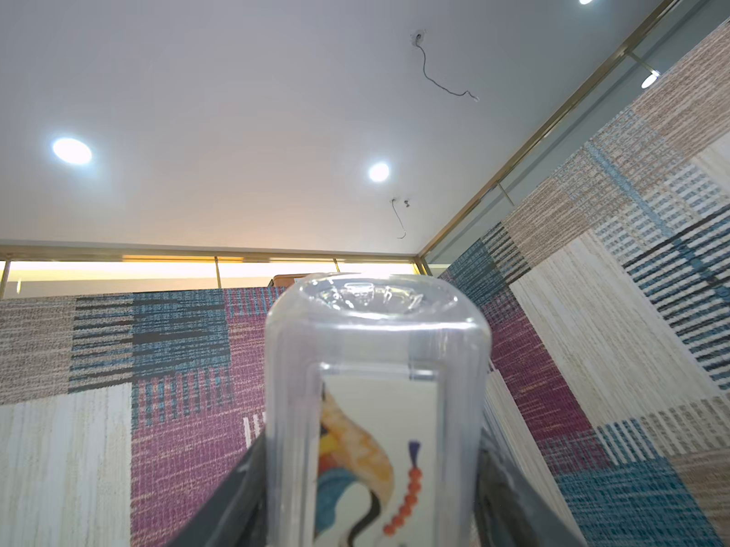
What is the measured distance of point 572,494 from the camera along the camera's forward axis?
0.621m

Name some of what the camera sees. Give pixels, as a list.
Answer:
- clear square plastic bottle (378, 341)

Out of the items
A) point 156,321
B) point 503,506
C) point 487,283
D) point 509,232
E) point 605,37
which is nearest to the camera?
point 503,506

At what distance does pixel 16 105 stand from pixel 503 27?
86.03 inches

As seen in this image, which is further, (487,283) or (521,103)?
(521,103)

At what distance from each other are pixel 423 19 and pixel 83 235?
207.7 centimetres

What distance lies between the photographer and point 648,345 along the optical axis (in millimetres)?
512

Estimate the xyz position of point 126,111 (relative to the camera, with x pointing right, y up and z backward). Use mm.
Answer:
(-1015, 646, -1306)

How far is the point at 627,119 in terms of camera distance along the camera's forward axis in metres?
0.520

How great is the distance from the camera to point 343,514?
7.3 cm

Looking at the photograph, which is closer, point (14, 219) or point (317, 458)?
point (317, 458)

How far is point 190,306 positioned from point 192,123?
126.7 centimetres

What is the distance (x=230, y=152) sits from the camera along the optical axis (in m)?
1.620

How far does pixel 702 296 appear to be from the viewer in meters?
0.459

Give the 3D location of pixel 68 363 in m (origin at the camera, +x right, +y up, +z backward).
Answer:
(-0.393, -0.111, -0.417)

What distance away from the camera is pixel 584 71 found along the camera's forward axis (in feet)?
6.618

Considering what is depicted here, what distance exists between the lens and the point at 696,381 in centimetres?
46.9

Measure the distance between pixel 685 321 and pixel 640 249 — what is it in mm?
121
